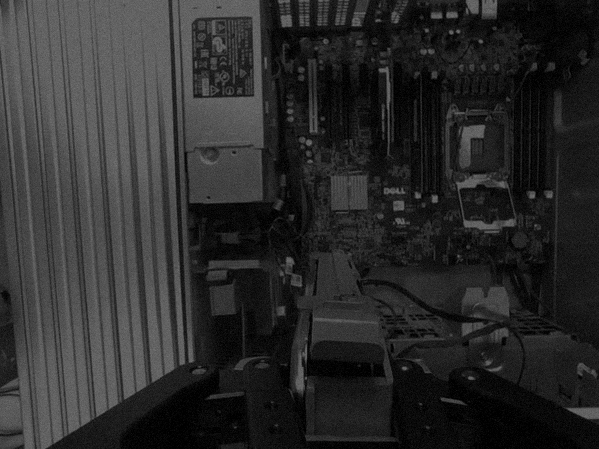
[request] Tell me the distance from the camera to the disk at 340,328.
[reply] I'd estimate 10.2cm.
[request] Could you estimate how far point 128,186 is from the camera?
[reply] Roughly 48.1cm from the viewpoint.
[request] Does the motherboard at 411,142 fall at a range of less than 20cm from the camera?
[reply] No.
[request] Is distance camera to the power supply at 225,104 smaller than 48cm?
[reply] Yes.
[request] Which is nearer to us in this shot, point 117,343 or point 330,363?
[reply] Point 330,363 is the nearer one.
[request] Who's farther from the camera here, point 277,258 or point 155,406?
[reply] Point 277,258 is the farther one.
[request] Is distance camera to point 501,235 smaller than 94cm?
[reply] Yes.
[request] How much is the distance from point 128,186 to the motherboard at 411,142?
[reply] Roughly 36.3cm.
